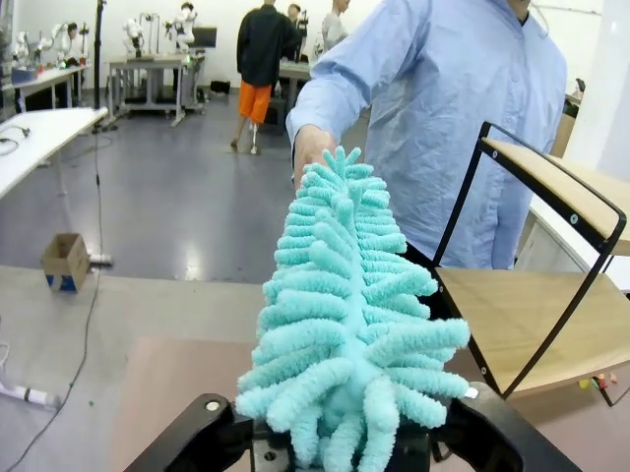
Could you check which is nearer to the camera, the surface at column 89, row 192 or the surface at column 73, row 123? surface at column 73, row 123
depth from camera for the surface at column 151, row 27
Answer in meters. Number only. 4.32
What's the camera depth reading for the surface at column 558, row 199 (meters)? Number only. 0.24
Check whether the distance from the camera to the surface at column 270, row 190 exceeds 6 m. no
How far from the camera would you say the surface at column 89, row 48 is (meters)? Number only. 4.02
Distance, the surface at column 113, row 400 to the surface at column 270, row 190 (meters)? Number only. 2.15
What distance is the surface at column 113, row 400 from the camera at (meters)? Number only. 1.20
